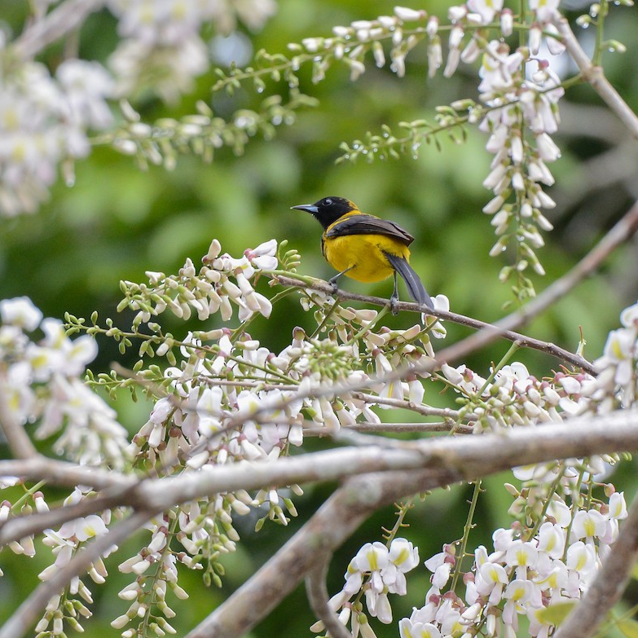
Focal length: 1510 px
Is the tree limb at [624, 552] nearer the camera than the bare branch at [451, 319], or is it the reverse?
The tree limb.
Distance, the bare branch at [451, 319] to the tree limb at [624, 552]?
42 centimeters.
